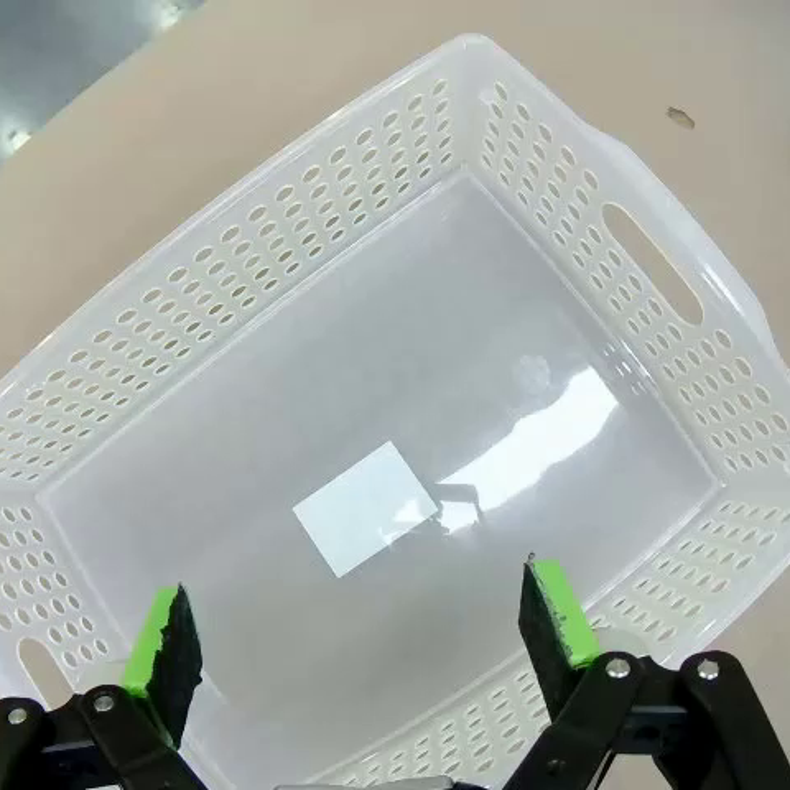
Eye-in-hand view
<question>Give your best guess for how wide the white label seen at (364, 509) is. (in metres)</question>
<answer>About 0.035 m across.</answer>
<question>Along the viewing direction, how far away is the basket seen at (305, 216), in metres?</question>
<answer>0.220 m, roughly.</answer>
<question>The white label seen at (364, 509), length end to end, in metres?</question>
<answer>About 0.050 m, I think.</answer>
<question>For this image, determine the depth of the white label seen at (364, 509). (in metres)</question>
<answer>Approximately 0.244 m.</answer>
